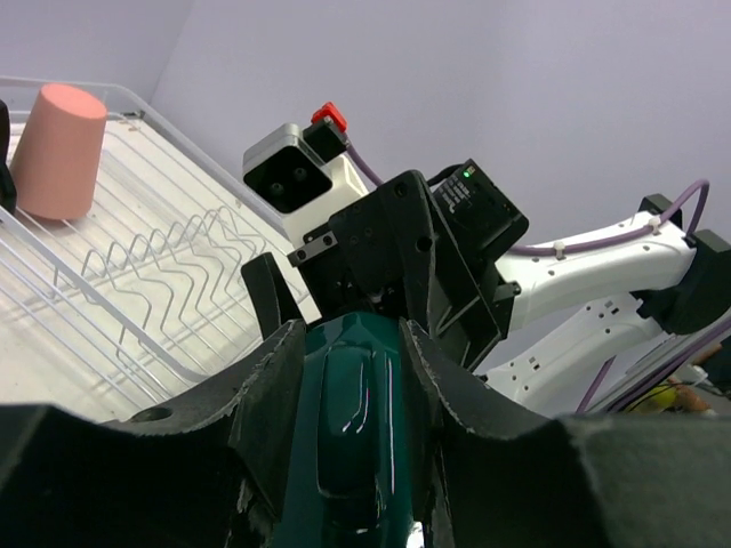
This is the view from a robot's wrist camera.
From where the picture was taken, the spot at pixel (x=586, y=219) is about 73.1 cm away.
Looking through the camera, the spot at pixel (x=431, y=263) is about 21.5 cm away.
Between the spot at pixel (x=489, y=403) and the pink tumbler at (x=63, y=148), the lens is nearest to the spot at pixel (x=489, y=403).
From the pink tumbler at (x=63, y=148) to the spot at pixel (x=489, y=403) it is 53.4 cm.
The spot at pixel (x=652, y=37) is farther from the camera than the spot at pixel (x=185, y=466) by 57.5 cm.
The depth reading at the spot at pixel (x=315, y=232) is 27.5 cm.
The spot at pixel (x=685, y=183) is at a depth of 67.8 cm.
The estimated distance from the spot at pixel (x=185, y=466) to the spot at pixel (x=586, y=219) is 78.4 cm.
